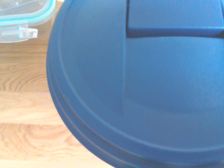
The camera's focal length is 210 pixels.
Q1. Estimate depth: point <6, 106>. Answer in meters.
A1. 0.319 meters

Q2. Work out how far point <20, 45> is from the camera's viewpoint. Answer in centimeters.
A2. 36.4 centimeters

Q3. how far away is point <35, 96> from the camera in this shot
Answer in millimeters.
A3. 325 millimeters

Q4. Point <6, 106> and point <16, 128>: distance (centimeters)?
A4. 4.0 centimeters

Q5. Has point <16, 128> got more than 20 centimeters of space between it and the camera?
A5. yes

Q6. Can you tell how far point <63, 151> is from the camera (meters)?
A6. 0.292 meters

